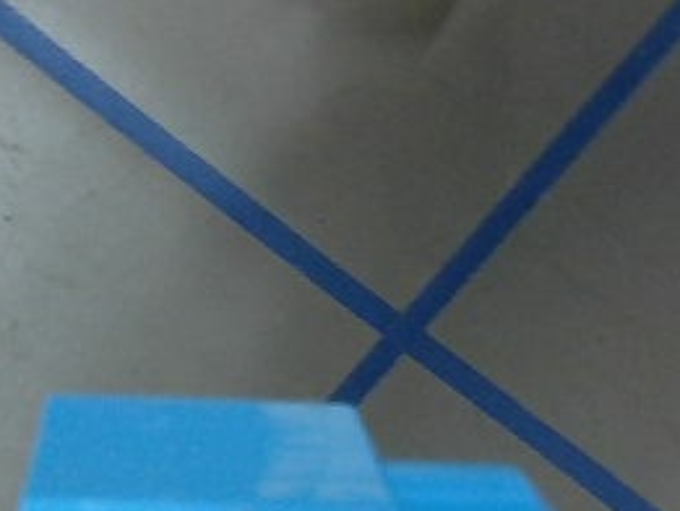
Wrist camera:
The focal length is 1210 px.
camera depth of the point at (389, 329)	0.421 m
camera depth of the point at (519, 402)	0.432 m
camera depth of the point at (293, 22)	0.396 m
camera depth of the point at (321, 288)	0.416 m
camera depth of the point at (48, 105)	0.392 m
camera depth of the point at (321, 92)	0.401 m
